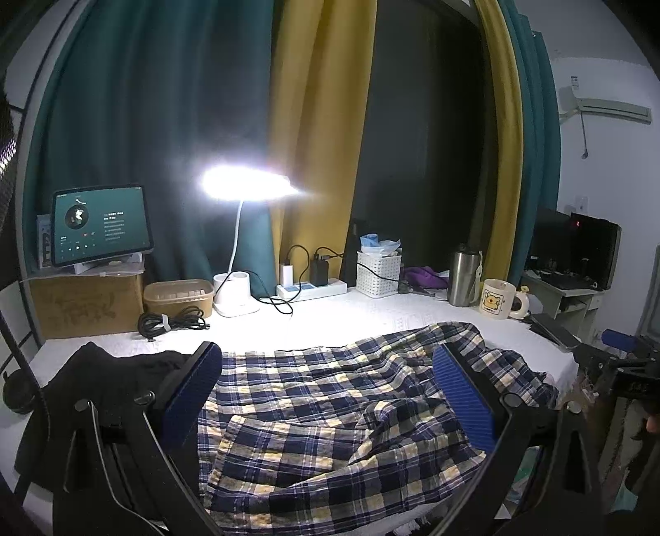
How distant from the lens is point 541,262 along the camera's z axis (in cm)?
110.9

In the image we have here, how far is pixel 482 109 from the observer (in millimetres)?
760

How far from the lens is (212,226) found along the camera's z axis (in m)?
0.530

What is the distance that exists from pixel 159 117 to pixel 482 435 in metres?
0.664

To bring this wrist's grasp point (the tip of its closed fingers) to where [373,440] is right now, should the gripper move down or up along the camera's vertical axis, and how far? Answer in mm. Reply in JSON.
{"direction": "down", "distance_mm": 129}

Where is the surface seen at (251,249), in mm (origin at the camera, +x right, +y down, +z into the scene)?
(-177, -54, 571)

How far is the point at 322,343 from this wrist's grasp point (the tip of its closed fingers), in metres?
0.347

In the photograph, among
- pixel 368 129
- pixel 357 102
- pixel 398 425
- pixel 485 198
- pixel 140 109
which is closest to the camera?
pixel 398 425

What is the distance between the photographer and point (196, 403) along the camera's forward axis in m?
0.077

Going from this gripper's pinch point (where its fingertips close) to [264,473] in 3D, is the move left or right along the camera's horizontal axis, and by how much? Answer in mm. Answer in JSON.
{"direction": "left", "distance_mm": 56}

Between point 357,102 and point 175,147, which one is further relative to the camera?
point 357,102

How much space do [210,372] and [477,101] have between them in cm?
126.4

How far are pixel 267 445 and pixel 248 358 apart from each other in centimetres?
20.0

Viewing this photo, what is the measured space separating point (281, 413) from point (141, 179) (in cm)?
56.9

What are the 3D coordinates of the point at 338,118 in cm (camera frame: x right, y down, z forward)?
(2.9, -38.5, 54.9)

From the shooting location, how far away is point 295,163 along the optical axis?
0.581 m

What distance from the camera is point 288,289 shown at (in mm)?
650

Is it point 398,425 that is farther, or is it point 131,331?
point 131,331

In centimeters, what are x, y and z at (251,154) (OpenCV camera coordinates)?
(-15.4, -23.9, 45.9)

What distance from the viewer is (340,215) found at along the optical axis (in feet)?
2.188

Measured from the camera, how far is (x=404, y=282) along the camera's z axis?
2.311 feet

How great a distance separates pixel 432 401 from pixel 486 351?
0.143m

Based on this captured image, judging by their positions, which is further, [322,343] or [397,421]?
[322,343]

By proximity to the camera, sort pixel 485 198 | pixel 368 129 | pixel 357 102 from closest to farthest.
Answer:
pixel 357 102, pixel 368 129, pixel 485 198

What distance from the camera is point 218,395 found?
0.961 feet

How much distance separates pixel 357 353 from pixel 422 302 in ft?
1.080

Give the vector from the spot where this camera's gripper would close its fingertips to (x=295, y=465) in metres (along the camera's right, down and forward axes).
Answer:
(-0.029, 0.144, 0.052)
